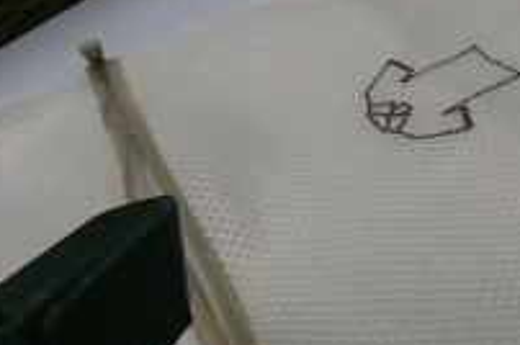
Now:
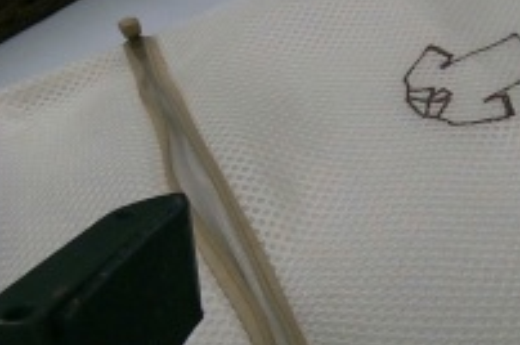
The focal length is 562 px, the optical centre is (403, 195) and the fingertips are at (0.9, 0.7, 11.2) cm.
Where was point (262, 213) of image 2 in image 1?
[222, 233]
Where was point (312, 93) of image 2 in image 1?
[274, 111]
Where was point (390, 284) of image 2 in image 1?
[348, 299]
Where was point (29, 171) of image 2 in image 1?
out of view
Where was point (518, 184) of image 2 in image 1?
[477, 194]
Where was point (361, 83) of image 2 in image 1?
[323, 99]
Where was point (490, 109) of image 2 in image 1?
[449, 122]
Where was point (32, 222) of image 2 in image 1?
out of view
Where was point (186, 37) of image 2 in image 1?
[149, 58]
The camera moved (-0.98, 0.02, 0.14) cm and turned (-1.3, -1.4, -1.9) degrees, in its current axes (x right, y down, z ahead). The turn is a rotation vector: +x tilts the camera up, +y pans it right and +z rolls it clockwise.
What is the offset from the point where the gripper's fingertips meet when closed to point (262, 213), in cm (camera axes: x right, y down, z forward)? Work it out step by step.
In image 1: (222, 233)
Lens distortion: small
With the camera's turn undone = (222, 233) rotated by (1.3, 1.4, 1.9) degrees = (236, 214)
Shift in x = 236 - 262 = -26 px
Pixels from centre = 236 - 403 = -167 px
Depth = (focal length · move right - pixels from centre · move ahead) / shift = (562 · (-0.98) - (-167) · 0.14) / (-26) = (-550.76 - (-23.38)) / (-26) = -527.38 / (-26) = 20.3 cm
Right of the camera = (x - centre x) · depth / focal length = (262 - 403) · 20.3 / 562 = -5.1 cm
Down from the camera = (y - centre y) · depth / focal length = (213 - 195) · 20.3 / 562 = 0.7 cm
From the fingertips = (right, down, depth) - fingertips = (-5.1, 0.7, 20.3) - (0.9, 0.7, 11.2) = (-6.0, 0.0, 9.1) cm
Would the fingertips close on that exact spot? no
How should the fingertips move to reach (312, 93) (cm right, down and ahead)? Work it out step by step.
In image 1: (274, 111)
Lens distortion: small
With the camera's turn undone = (274, 111) rotated by (1.3, 1.4, 1.9) degrees = (291, 94)
Shift in x = 291 - 312 = -21 px
Pixels from centre = 291 - 403 = -112 px
Depth = (focal length · move right - pixels from centre · move ahead) / shift = (562 · (-0.98) - (-112) · 0.14) / (-21) = (-550.76 - (-15.68)) / (-21) = -535.08 / (-21) = 25.5 cm
Right of the camera = (x - centre x) · depth / focal length = (312 - 403) · 25.5 / 562 = -4.1 cm
Down from the camera = (y - centre y) · depth / focal length = (93 - 195) · 25.5 / 562 = -4.6 cm
From the fingertips = (right, down, depth) - fingertips = (-4.1, -4.6, 25.5) - (0.9, 0.7, 11.2) = (-5.0, -5.3, 14.3) cm
Would the fingertips close on that exact spot? no
